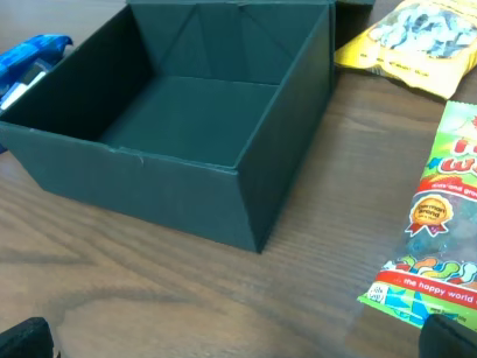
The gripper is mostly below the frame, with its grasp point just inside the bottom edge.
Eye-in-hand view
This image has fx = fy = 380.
Projected onto the approach axis, the distance from the fingertips to the yellow packet at pixel x=426, y=44 comes to 272 mm.
To aim directly at the yellow packet at pixel x=426, y=44, the end effector must shift, in its own camera frame, up.
In the left-right direction, the yellow packet at pixel x=426, y=44 is displaced from the claw by 163 mm to the right.
